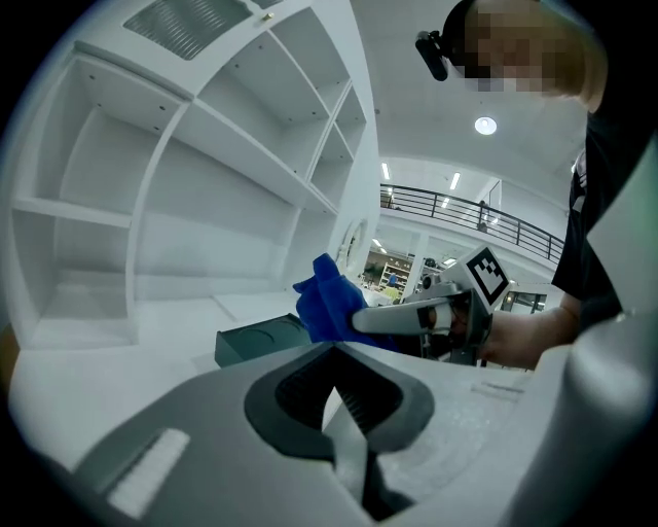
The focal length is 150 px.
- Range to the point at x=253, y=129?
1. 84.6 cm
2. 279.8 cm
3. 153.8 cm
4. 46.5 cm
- 4
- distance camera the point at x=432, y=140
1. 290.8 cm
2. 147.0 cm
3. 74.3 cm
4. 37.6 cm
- 1
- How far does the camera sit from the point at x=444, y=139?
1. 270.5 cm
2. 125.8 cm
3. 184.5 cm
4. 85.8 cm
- 1
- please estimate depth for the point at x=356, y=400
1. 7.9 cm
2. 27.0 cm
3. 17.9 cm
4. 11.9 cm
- 1
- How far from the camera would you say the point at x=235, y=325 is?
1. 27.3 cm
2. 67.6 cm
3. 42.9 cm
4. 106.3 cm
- 3
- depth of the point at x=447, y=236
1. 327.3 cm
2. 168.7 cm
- 1
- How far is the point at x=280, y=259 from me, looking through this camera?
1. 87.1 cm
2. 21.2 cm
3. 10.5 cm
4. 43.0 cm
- 1
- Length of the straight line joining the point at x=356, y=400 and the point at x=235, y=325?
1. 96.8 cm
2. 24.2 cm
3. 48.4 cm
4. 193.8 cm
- 3
